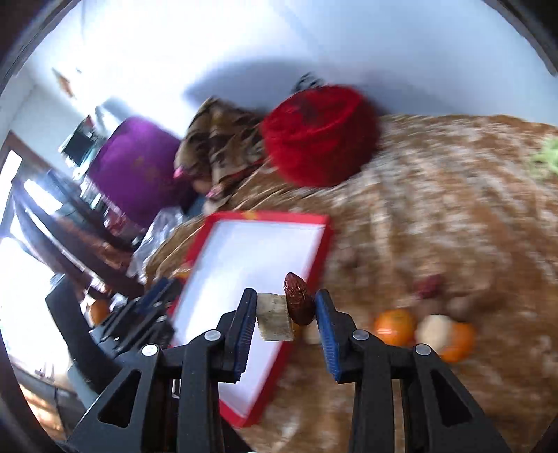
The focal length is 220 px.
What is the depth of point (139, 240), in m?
0.726
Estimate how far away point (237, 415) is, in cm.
19.2
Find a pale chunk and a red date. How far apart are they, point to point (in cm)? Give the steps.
Pale chunk: at (274, 321), depth ≈ 11.7 cm
Red date: at (298, 300), depth ≈ 11.6 cm
Offset in the image plane ≈ 1.9 cm
Depth offset = 11.7 − 11.6 = 0.1 cm
Straight-line distance = √(offset in the image plane² + depth offset²) = √(1.9² + 0.1²) = 1.9 cm
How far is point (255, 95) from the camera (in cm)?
38.5
